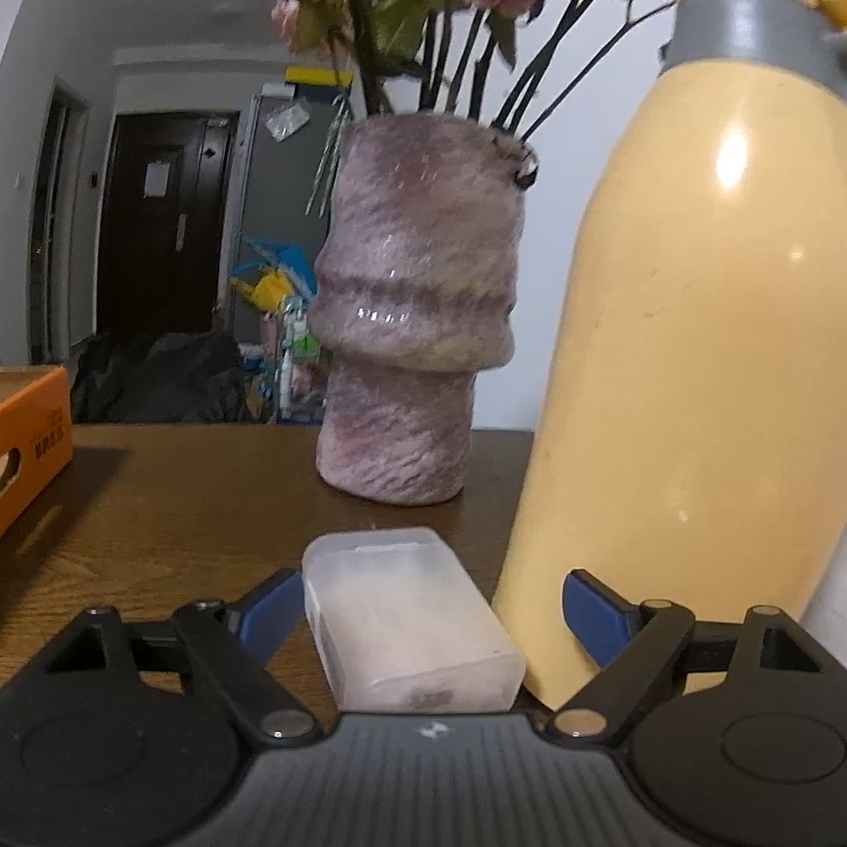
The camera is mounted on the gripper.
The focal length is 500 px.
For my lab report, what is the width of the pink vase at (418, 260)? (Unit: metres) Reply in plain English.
The width across the pink vase at (418, 260) works out to 0.119 metres.

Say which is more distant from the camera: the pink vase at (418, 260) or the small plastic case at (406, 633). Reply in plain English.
Between the pink vase at (418, 260) and the small plastic case at (406, 633), the one lying at greater depth is the pink vase.

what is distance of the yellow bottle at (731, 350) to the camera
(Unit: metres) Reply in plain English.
The range from the camera to the yellow bottle at (731, 350) is 0.119 metres.

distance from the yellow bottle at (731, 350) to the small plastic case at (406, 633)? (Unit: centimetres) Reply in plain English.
In the real scene, the yellow bottle at (731, 350) and the small plastic case at (406, 633) are separated by 13.5 centimetres, point to point.

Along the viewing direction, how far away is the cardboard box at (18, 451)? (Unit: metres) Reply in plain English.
The range from the camera to the cardboard box at (18, 451) is 0.220 metres.

